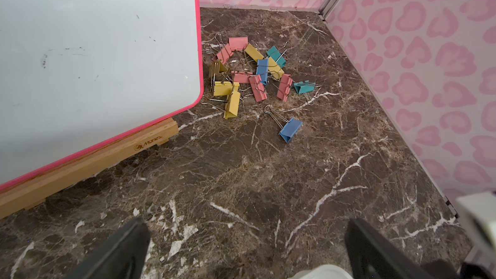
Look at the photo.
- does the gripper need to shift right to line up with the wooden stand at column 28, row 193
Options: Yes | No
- No
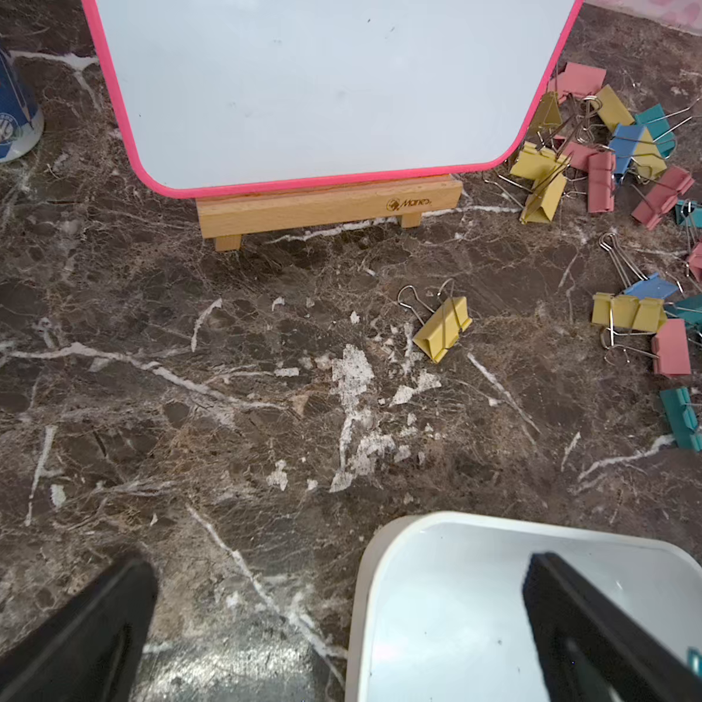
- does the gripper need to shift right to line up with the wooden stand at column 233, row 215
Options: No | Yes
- No
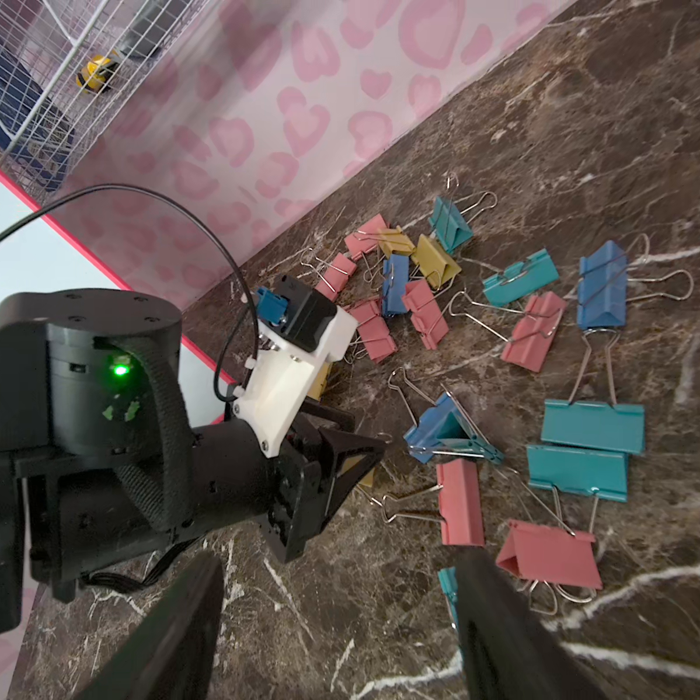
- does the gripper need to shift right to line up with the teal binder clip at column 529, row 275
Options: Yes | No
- Yes
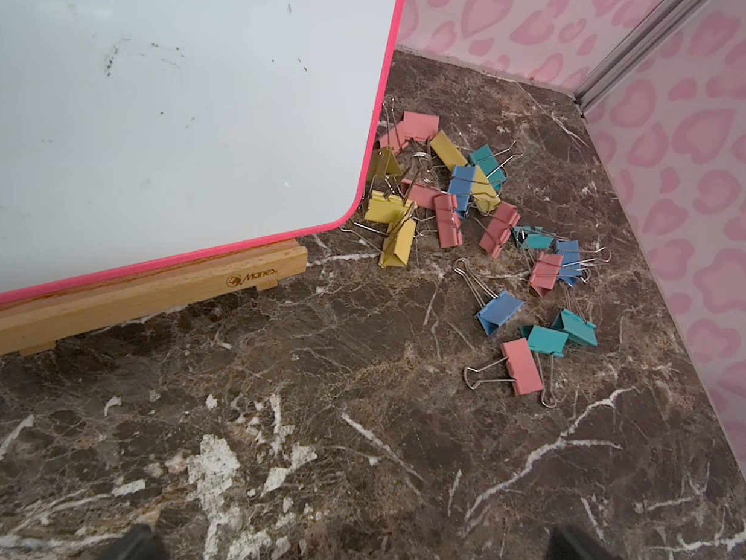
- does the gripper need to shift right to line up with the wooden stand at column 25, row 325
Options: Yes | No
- No
